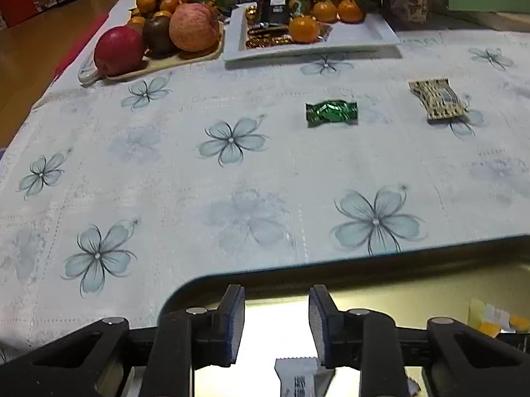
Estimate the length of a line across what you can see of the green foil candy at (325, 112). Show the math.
Physical size: about 5.7 cm
Edges: (305, 114), (357, 109)
Size in pixels = sqrt((357 - 305)^2 + (114 - 109)^2) = 52 px
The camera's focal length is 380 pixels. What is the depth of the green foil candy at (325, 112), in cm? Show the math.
Distance from the camera = focal length * physical size / size in pixels = 380 * 5.7 / 52 = 41.7 cm
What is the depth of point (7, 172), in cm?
43.5
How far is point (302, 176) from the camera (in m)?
0.361
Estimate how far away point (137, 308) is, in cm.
28.8
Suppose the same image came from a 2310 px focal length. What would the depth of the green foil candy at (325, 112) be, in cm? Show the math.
Distance from the camera = focal length * physical size / size in pixels = 2310 * 5.7 / 52 = 253.2 cm
